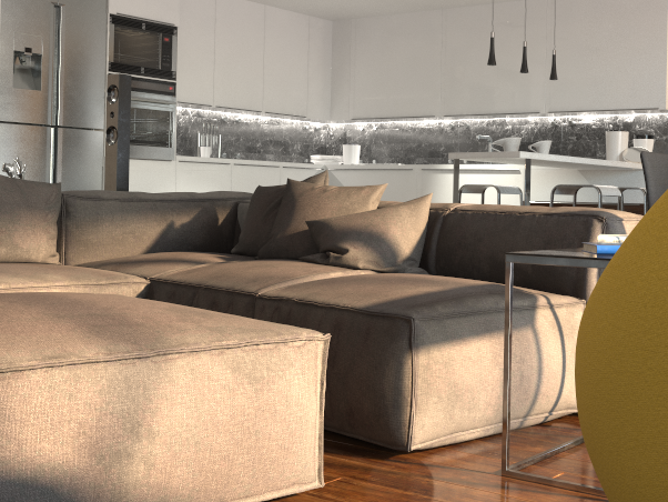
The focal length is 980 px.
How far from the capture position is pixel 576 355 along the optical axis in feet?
4.14

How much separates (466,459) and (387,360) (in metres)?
0.34

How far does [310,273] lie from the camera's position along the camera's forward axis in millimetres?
3328

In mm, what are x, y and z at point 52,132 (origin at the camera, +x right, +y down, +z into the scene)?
(-2074, -887, 7545)

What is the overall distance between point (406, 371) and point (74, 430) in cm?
97

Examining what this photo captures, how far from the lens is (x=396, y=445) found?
8.62 feet

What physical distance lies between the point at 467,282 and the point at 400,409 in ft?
1.81

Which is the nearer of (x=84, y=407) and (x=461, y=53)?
(x=84, y=407)

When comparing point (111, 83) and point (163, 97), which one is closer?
point (111, 83)

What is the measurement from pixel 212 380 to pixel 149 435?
0.17m

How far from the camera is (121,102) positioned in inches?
194

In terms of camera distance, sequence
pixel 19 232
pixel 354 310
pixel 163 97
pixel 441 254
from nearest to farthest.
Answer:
pixel 354 310, pixel 441 254, pixel 19 232, pixel 163 97

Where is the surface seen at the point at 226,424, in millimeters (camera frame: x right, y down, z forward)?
(-218, 358, 2093)

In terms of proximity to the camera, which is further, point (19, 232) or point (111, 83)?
point (111, 83)

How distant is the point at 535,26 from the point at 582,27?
468 mm

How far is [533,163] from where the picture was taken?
693 centimetres

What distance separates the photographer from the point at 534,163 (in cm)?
693

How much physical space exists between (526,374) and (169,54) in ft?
19.9

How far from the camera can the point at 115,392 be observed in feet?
6.39

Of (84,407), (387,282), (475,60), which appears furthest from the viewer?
(475,60)

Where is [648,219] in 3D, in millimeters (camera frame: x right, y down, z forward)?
(338, -33, 1020)

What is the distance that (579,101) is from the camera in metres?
8.23

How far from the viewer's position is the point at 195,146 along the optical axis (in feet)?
30.4
